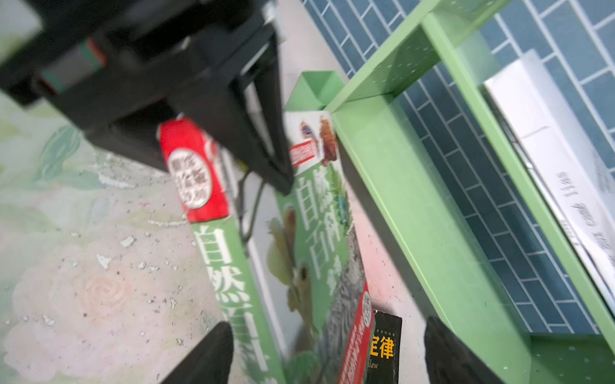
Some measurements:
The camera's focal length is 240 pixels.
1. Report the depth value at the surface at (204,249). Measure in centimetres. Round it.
11 centimetres.
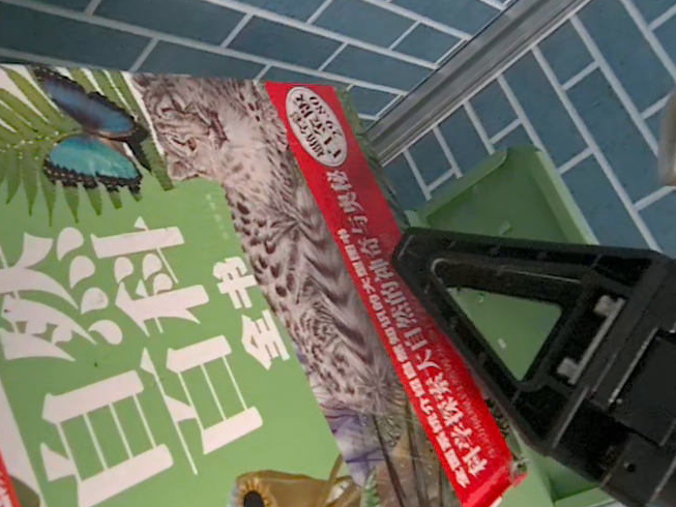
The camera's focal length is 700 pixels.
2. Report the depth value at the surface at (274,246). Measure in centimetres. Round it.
25 centimetres.
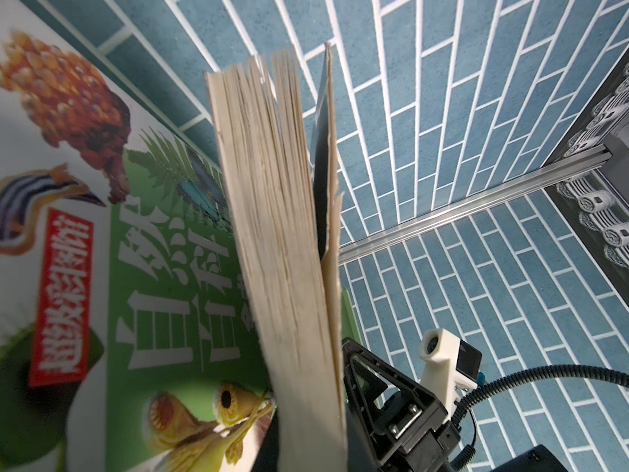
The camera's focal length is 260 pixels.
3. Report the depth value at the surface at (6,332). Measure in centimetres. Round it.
6 centimetres.
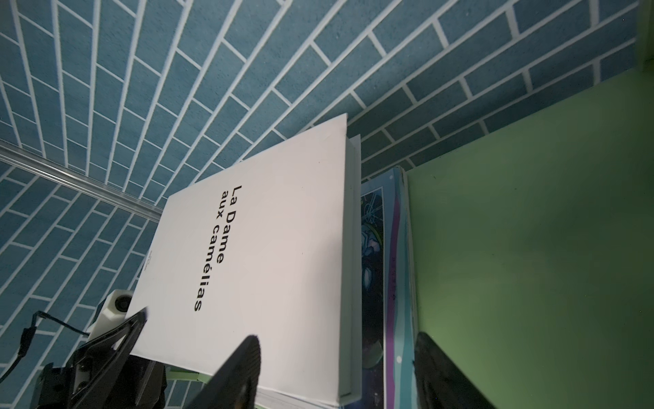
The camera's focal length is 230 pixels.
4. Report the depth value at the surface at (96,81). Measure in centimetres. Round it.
39 centimetres.
